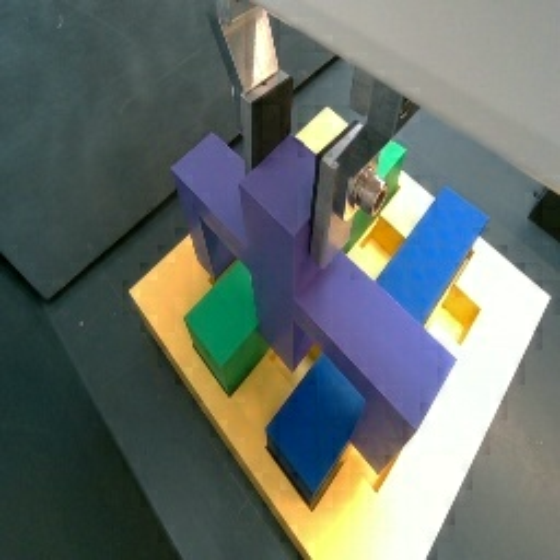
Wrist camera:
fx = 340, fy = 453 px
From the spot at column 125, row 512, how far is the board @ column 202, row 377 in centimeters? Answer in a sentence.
They're about 8.1 centimeters apart.
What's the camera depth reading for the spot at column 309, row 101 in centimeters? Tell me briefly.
42.8 centimeters.
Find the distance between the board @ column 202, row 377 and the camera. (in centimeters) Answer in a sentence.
The board @ column 202, row 377 sits about 23.1 centimeters away.
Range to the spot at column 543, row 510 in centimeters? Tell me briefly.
Roughly 25.2 centimeters.
